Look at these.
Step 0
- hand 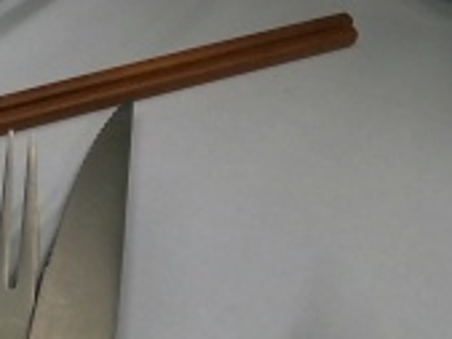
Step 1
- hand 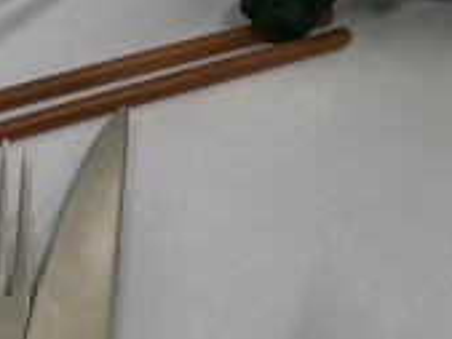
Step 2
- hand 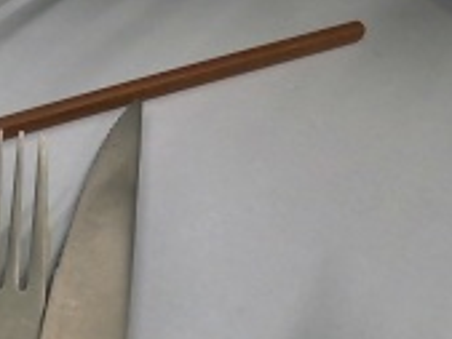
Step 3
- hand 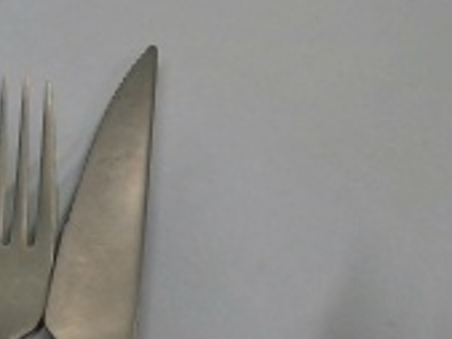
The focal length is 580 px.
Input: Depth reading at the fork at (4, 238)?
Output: Roughly 14.0 centimeters
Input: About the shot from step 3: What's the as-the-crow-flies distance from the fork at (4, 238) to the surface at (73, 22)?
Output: Roughly 8.9 centimeters
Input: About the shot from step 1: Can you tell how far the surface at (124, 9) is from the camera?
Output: Roughly 24.8 centimeters
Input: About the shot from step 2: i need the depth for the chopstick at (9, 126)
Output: Roughly 18.0 centimeters
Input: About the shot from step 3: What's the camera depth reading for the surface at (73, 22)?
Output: Roughly 19.9 centimeters
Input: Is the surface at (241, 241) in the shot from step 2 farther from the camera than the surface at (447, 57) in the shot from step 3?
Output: No
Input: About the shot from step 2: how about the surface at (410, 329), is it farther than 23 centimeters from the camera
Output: No
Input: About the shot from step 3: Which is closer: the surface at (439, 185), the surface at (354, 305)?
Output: The surface at (354, 305)
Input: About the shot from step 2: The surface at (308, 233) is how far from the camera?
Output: Roughly 17.9 centimeters
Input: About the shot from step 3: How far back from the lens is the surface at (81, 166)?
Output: Roughly 15.9 centimeters
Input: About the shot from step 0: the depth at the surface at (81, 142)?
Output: Roughly 18.7 centimeters
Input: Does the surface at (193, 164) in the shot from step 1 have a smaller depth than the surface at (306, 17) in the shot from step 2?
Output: Yes
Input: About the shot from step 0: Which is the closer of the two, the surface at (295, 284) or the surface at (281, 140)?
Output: The surface at (295, 284)
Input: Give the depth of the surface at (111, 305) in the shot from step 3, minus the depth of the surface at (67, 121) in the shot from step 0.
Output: -6.2 centimeters
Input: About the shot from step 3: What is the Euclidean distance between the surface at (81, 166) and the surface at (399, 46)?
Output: Roughly 12.5 centimeters
